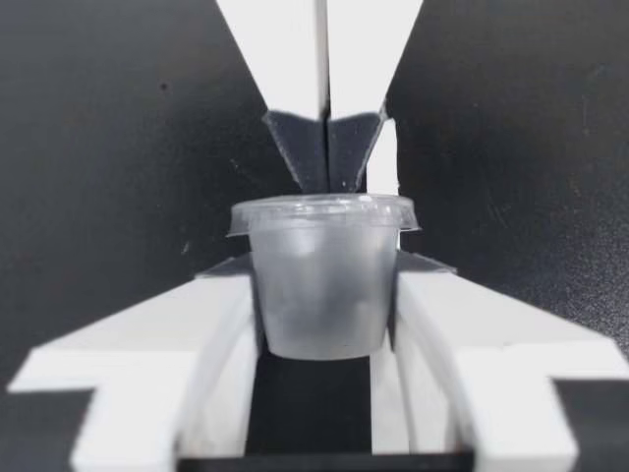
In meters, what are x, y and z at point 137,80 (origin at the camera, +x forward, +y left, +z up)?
(0.186, 0.058, 0.045)

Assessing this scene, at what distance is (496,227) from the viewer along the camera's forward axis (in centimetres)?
16.4

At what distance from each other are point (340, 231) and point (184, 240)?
7.4 cm

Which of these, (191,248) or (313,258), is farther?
(191,248)

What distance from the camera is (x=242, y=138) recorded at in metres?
0.18

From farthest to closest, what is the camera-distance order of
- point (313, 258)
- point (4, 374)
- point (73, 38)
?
point (73, 38) > point (4, 374) > point (313, 258)

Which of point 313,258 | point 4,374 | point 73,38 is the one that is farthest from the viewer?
point 73,38

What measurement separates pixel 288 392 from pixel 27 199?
3.58 inches

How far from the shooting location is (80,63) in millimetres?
189

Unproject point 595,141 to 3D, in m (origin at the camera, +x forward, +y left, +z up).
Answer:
(0.171, -0.071, 0.025)

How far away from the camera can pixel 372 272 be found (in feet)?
0.36

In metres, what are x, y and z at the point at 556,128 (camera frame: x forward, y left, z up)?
(0.173, -0.062, 0.029)

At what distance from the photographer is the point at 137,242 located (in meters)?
0.17

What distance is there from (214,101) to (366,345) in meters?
0.10

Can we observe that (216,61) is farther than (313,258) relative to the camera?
Yes

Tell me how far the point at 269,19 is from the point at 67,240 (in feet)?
0.30

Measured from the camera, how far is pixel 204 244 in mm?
166

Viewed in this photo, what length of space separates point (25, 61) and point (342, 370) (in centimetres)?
13.4

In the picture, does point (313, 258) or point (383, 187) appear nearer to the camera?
point (313, 258)

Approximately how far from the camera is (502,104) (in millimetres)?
177

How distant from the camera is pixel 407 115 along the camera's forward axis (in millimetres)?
177

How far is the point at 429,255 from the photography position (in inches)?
6.36

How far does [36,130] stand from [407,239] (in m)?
0.11
